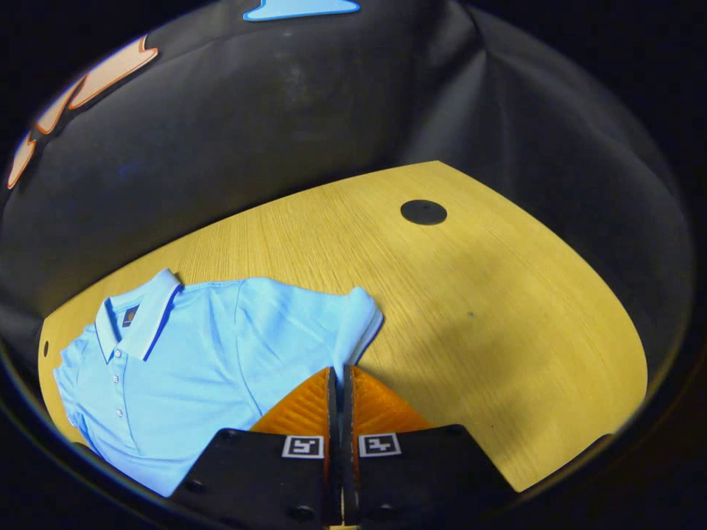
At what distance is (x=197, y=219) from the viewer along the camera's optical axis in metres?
0.278

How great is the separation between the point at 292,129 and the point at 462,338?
1.068ft

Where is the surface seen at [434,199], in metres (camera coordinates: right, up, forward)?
(0.100, 0.092, 0.270)

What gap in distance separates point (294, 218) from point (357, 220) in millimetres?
75

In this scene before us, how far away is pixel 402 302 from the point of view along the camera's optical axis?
17.4cm

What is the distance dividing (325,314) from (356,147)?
293mm

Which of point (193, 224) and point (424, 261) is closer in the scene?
point (424, 261)

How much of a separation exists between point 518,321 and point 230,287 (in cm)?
25.3

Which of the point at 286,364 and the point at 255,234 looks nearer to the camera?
the point at 286,364

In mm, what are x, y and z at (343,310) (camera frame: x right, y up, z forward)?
(-7, -38, 171)

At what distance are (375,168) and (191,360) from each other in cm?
39.6

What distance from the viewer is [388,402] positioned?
9.5cm

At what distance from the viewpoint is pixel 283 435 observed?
61 mm

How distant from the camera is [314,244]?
0.751 feet

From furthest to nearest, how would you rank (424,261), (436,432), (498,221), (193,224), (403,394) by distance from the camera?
(193,224)
(498,221)
(424,261)
(403,394)
(436,432)

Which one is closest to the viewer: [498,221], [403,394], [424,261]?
[403,394]

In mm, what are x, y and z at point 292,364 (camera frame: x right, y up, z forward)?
(-42, -79, 147)

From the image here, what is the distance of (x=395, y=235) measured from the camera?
8.96 inches

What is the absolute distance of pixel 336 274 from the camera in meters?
0.198

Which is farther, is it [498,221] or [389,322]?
[498,221]

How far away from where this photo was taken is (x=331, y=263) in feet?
0.683

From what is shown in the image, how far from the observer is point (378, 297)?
0.179 meters

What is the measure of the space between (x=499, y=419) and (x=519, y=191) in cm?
62.0
